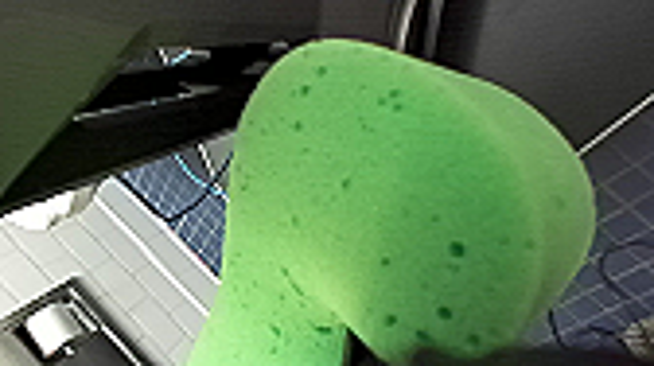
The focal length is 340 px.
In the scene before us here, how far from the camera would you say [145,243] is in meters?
1.079

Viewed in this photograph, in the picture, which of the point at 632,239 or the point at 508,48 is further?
the point at 632,239

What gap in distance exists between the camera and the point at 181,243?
1.138m

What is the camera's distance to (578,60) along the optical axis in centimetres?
29.6

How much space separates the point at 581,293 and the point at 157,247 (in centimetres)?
110.8

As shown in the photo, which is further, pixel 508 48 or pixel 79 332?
pixel 79 332

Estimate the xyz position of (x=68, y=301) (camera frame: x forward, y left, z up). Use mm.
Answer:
(881, 651, -302)

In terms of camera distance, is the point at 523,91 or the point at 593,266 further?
the point at 593,266

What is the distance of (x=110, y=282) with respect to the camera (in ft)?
3.160

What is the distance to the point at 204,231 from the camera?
3.486 feet

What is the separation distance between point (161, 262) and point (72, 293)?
241 millimetres

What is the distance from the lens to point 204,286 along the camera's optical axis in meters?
1.088

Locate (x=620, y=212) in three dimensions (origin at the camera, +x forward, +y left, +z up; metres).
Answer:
(0.555, -0.499, -0.043)

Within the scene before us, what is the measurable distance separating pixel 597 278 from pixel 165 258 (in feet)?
3.605

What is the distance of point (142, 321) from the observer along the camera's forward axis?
94.4 cm

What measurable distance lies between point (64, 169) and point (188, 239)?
3.543 feet

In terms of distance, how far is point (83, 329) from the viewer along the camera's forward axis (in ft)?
2.784
